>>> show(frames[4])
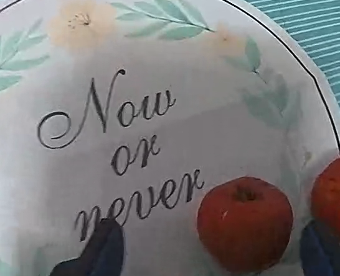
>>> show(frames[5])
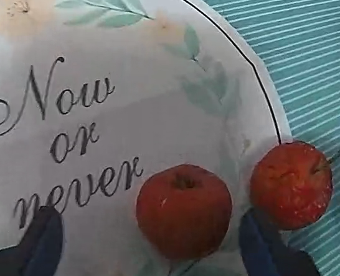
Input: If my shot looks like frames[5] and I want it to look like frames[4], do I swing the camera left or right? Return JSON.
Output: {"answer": "left"}
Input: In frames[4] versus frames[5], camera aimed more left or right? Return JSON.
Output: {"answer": "left"}
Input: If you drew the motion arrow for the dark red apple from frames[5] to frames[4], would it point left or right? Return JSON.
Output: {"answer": "right"}
